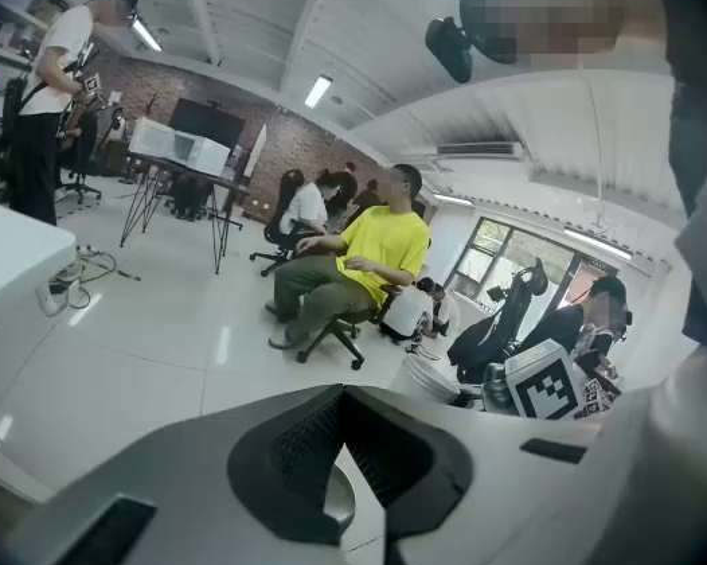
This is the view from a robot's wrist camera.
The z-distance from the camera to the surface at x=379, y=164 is 451.2 cm.
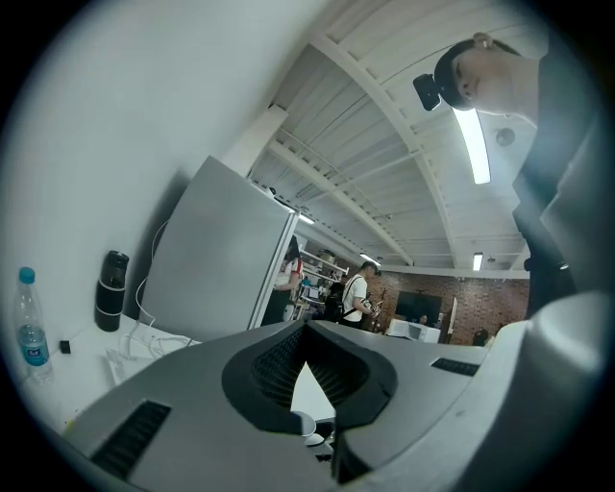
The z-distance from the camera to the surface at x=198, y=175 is 46.9 cm.
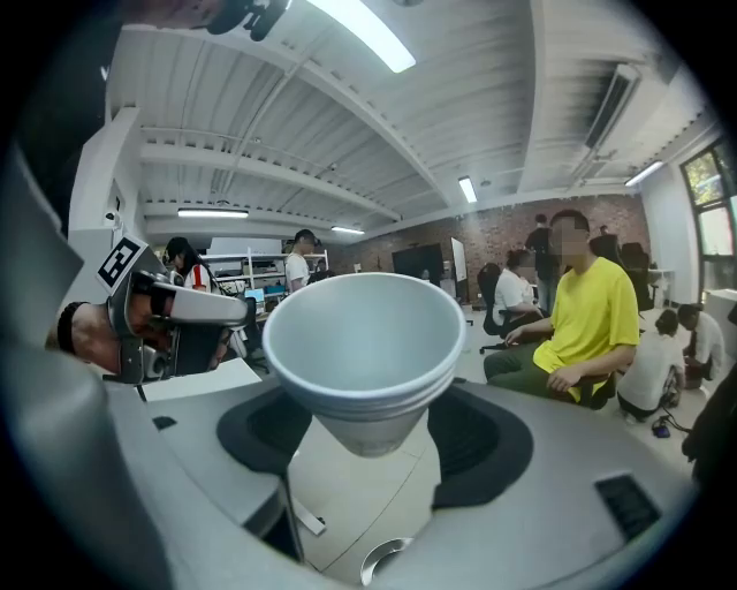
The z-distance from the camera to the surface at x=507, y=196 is 306.6 cm.
